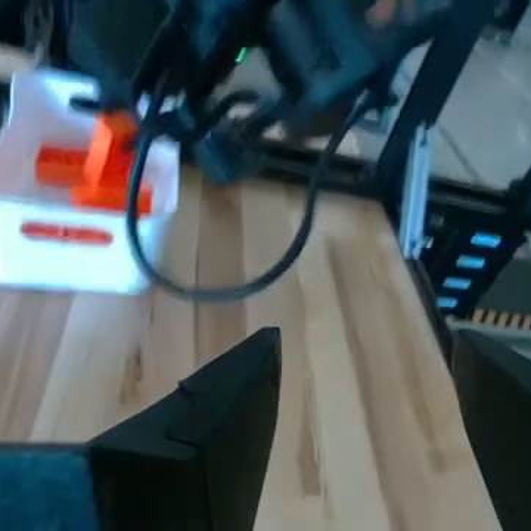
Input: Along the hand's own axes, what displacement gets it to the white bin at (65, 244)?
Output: left 19.8 centimeters; down 4.1 centimeters; forward 22.1 centimeters
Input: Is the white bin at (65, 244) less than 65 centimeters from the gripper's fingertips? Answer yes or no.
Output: yes
